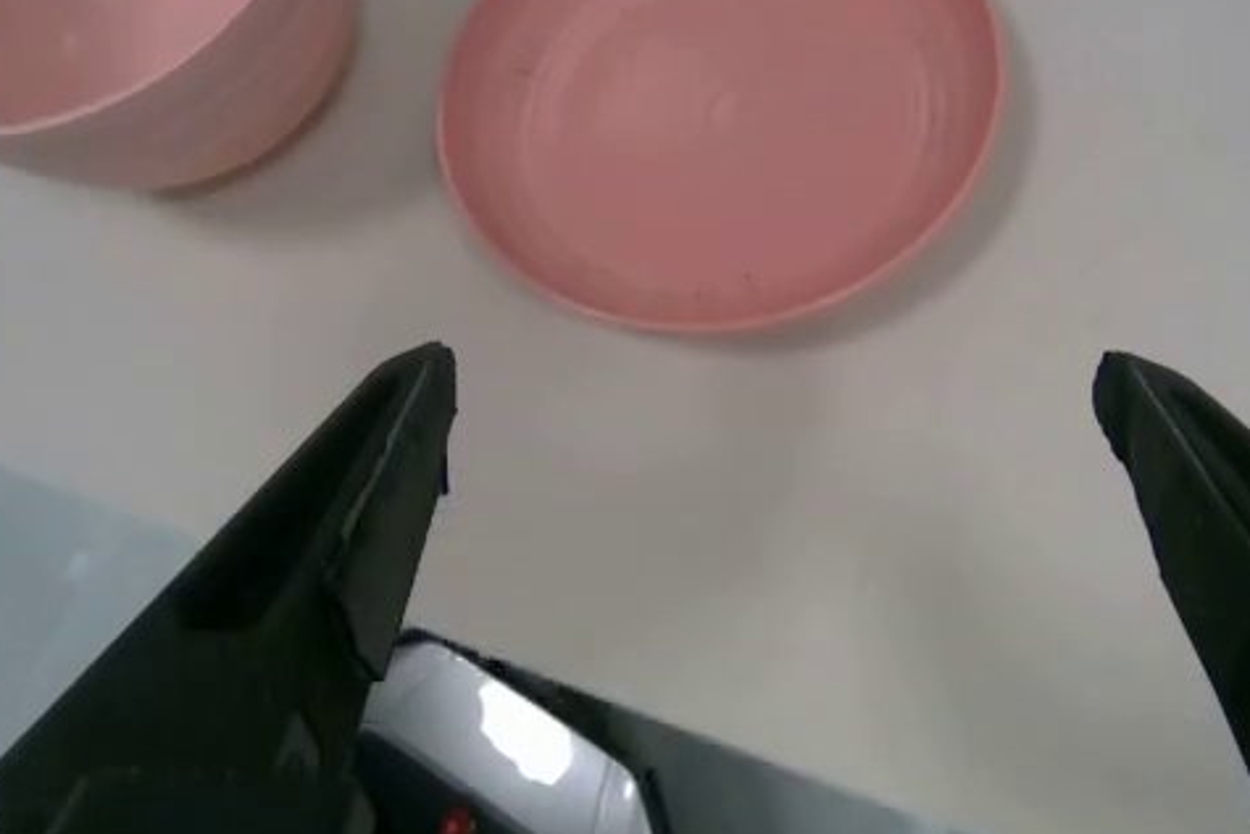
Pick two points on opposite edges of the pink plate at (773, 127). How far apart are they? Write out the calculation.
Physical span ≈ 18.7 cm
Opposite edges: (440, 127), (996, 127)
Apparent span = 996 - 440 = 556 px
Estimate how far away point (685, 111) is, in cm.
32.0
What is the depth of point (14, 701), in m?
1.12
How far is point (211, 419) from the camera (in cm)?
29.0
